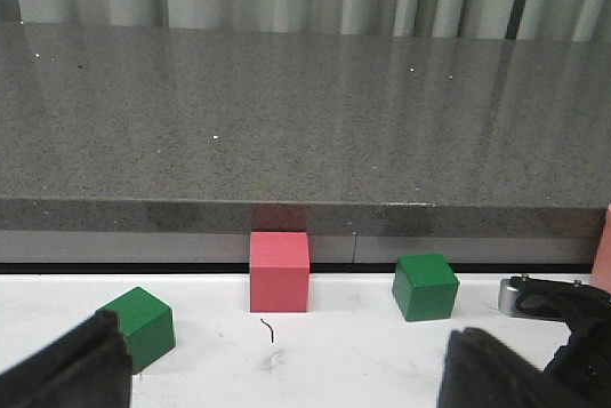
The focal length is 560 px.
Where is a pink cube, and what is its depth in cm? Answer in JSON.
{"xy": [280, 254], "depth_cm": 55.9}
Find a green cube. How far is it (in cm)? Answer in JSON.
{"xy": [425, 280], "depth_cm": 55.3}
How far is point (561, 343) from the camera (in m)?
0.558
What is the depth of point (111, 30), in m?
1.050
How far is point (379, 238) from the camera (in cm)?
61.4
